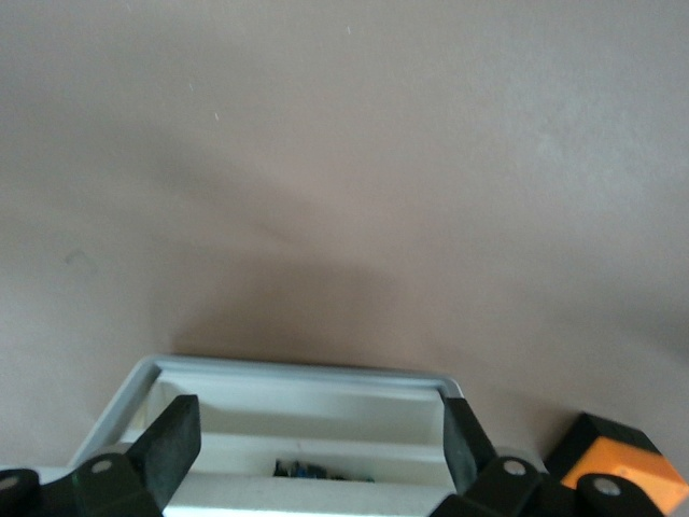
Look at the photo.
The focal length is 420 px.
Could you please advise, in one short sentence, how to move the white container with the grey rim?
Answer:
Please keep it level so that the small dark item inside doesn't slide or spill out.
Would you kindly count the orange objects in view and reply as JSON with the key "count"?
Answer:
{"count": 1}
I'd like to know which is nearer the camera: the drawer at (292, 402) or the spot at pixel (468, 129).
Answer:
The spot at pixel (468, 129).
What's the range from the camera to the spot at pixel (384, 436)?
Answer:
Approx. 38.9 centimeters.
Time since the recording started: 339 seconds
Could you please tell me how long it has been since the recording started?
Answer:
339 seconds
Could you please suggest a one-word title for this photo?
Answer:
Reaching
